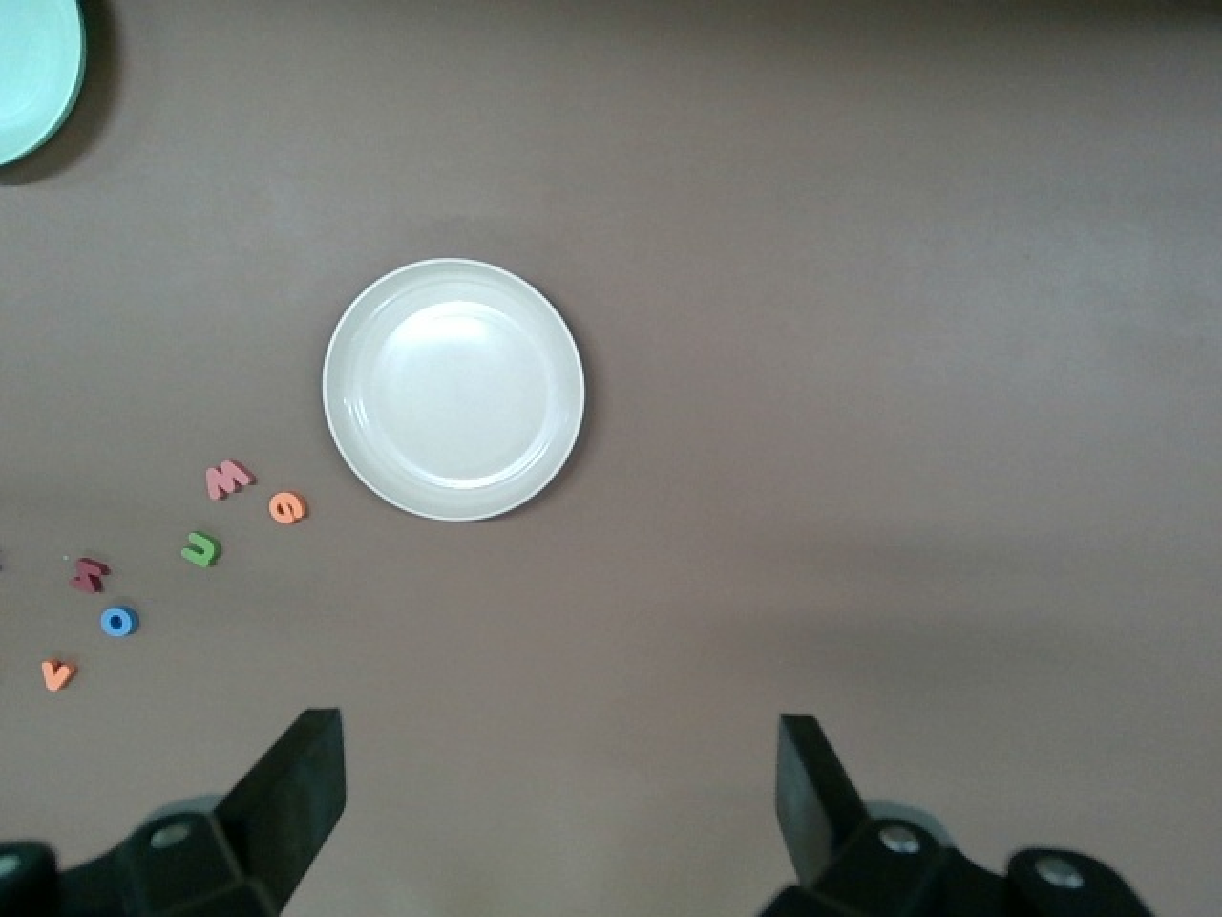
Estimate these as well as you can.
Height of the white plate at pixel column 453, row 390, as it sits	2.1 cm
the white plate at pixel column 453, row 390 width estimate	19.8 cm
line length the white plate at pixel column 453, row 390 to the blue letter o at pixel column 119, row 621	34.7 cm
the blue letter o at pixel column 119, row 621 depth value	61.3 cm
